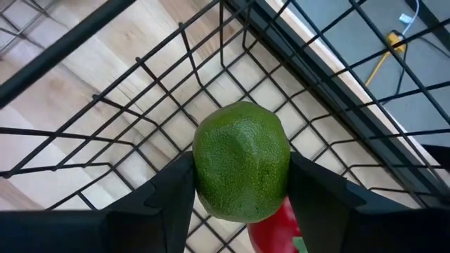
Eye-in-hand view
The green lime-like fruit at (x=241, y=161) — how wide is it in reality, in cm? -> 3.9 centimetres
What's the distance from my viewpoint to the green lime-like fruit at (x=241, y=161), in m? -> 0.086 metres
